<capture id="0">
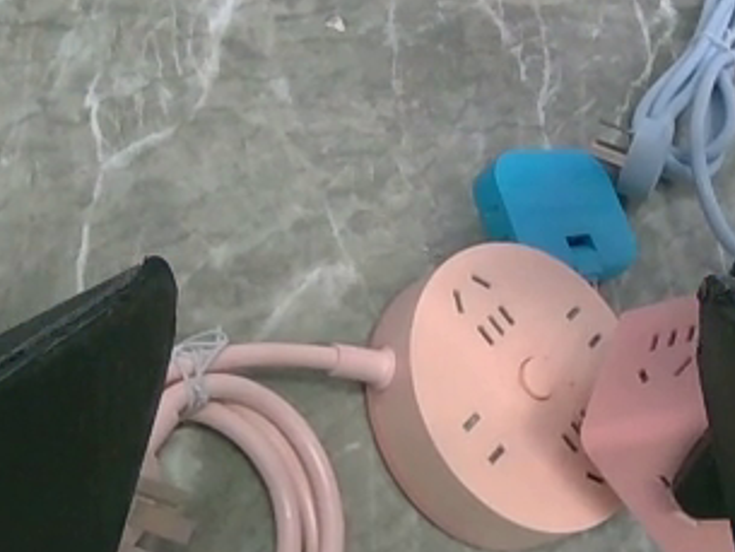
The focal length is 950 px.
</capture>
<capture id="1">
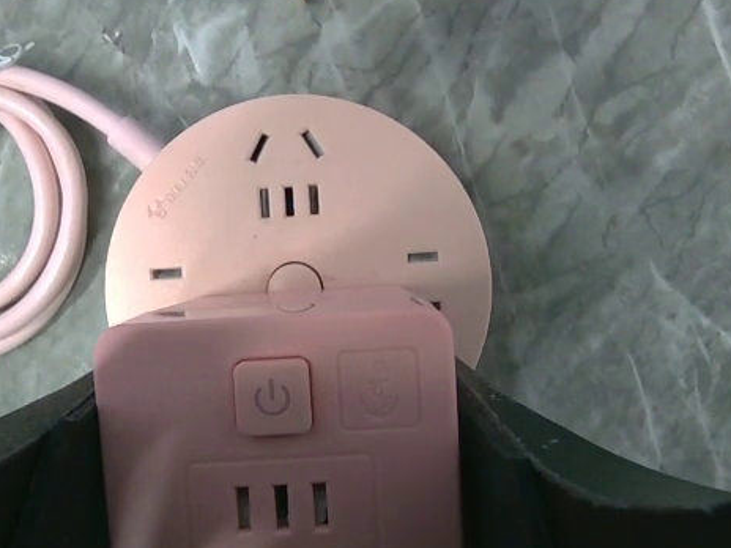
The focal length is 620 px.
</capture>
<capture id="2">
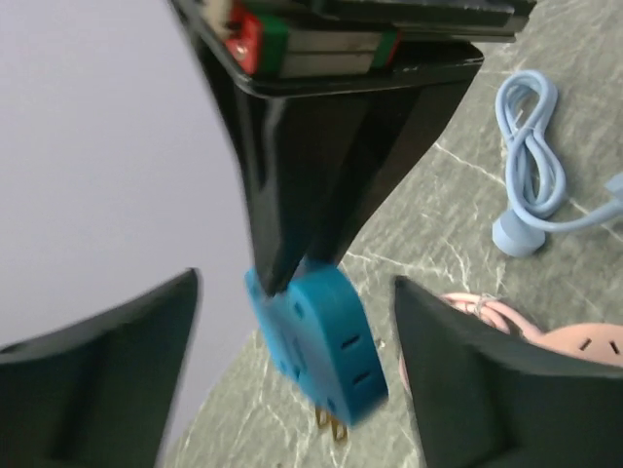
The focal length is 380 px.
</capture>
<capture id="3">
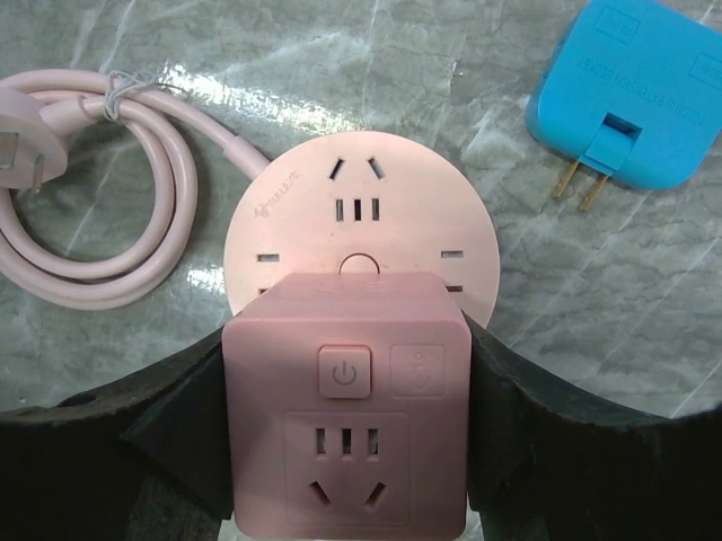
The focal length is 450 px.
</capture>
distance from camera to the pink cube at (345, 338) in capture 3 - 0.103 meters
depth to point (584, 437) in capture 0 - 0.285 meters
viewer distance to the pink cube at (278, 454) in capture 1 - 0.098 meters
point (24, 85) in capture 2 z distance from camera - 0.487 meters
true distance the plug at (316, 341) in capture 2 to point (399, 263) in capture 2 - 0.326 meters
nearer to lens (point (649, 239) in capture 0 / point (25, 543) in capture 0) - point (25, 543) in capture 0
